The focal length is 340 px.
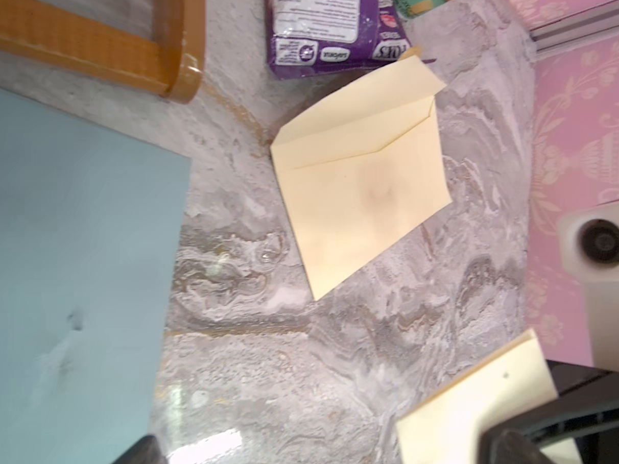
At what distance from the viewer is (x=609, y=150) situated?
54.0 cm

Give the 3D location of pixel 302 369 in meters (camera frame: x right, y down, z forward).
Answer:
(-0.005, 0.098, 0.256)

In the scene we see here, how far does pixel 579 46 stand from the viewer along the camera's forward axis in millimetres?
573

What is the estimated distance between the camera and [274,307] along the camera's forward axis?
24.0 cm

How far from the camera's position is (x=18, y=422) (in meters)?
0.155

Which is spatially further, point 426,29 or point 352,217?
point 426,29

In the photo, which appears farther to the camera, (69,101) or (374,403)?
(374,403)

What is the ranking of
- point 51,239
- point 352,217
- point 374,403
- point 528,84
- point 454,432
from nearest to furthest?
point 454,432, point 51,239, point 352,217, point 374,403, point 528,84

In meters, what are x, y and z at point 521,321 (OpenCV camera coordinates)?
(0.366, 0.145, 0.560)

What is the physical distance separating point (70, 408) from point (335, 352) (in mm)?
176

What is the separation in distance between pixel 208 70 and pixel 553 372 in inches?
9.24

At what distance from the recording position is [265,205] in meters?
0.236

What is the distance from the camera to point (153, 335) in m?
0.190

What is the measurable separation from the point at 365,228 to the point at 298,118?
0.364 feet

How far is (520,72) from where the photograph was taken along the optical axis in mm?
529

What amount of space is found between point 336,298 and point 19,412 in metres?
0.195

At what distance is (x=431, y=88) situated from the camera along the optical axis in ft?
1.089

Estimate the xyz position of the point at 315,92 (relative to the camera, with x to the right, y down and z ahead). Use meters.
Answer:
(0.006, -0.097, 0.264)

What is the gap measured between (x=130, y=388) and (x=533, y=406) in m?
0.189

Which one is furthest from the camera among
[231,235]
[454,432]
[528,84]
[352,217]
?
[528,84]

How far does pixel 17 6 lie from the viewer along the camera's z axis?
5.52 inches

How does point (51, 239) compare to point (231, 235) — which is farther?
point (231, 235)

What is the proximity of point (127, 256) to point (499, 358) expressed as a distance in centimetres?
17.7
